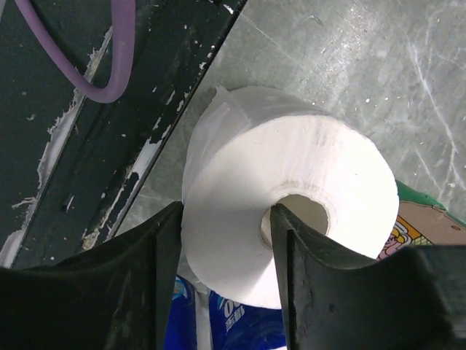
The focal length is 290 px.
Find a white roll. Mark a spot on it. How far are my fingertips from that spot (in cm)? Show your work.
Where the fingertips would meet: at (232, 205), depth ≈ 14.9 cm
White roll: at (320, 160), depth ≈ 12.6 cm
Forward = object depth - fingertip depth = 12.6 - 14.9 = -2.3 cm
Right of the fingertips ≈ 3.9 cm
Down from the fingertips ≈ -2.2 cm
Distance = √(forward² + right² + down²) = √((-2.3)² + 3.9² + (-2.2)²) = 5.0 cm
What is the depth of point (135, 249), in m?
0.083
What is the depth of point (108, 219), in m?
0.237
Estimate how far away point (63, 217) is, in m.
0.230
